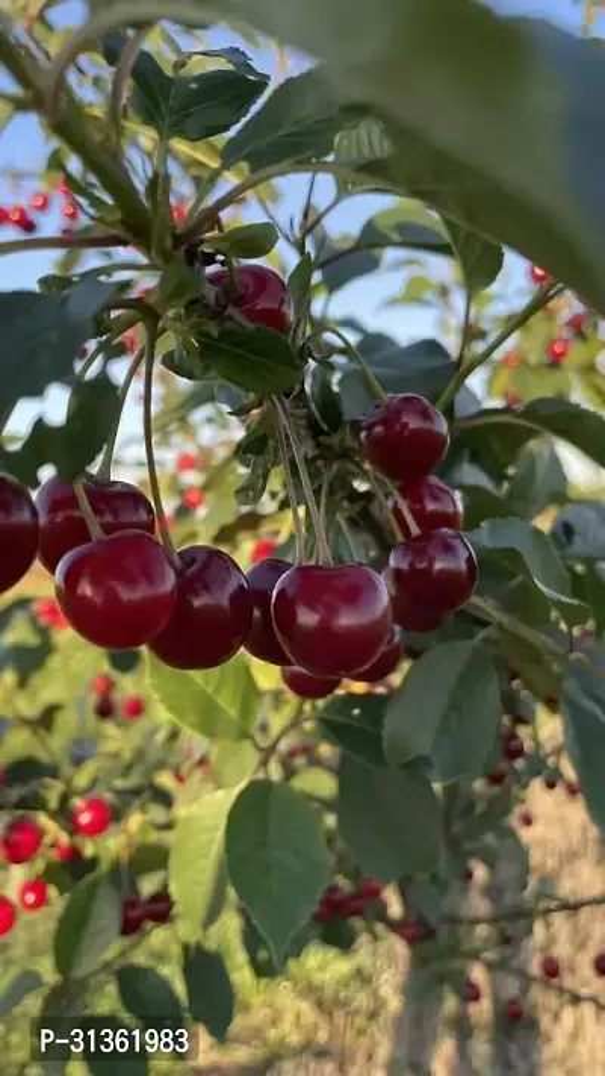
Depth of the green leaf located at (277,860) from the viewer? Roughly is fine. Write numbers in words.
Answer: Three hundred forty-nine millimetres
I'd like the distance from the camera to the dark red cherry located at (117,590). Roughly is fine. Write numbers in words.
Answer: Two hundred sixty millimetres
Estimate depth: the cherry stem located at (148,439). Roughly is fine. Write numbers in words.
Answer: Two hundred seventy-eight millimetres
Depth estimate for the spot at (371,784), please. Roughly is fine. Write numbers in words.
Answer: Three hundred ninety-seven millimetres
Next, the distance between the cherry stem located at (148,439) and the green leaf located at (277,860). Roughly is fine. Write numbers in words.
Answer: One hundred seventeen millimetres
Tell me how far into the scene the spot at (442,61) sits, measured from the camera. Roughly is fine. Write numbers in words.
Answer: One hundred forty-nine millimetres
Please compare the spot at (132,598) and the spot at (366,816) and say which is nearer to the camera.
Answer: The spot at (132,598)
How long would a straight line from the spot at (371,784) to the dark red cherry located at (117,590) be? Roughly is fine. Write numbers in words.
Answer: One hundred fifty-five millimetres
